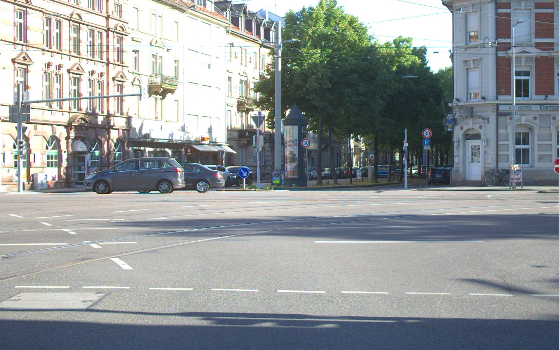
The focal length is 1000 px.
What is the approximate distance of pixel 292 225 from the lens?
20.6m

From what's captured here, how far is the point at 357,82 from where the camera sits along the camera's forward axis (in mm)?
71297

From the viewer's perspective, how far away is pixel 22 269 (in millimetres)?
12602

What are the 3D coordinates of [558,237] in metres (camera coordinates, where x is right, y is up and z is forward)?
(5.15, -1.20, 18.28)

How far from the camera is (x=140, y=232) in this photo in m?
18.9

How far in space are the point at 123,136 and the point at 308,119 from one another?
1619 centimetres

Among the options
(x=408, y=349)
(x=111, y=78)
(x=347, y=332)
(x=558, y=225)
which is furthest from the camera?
(x=111, y=78)

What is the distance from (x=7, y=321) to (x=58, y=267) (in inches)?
170

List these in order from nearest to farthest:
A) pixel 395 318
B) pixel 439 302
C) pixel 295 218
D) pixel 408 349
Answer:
pixel 408 349, pixel 395 318, pixel 439 302, pixel 295 218

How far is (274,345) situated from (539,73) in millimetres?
58204

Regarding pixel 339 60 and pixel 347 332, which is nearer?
pixel 347 332

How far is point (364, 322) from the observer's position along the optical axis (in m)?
9.04

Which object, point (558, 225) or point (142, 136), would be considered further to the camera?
point (142, 136)

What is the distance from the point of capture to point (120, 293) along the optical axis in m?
10.5

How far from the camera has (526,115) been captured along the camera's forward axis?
57472 mm

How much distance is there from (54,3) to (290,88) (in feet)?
54.2

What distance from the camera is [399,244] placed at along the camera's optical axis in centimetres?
1674

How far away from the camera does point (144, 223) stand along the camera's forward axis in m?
21.1

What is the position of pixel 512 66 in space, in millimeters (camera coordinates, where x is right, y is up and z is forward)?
(13563, 5995, 57516)

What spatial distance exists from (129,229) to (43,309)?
10270mm

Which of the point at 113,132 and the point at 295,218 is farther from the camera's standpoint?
the point at 113,132

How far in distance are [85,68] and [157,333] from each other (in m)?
62.2

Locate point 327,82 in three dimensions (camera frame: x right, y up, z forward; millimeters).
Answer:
(3277, 5858, 66049)
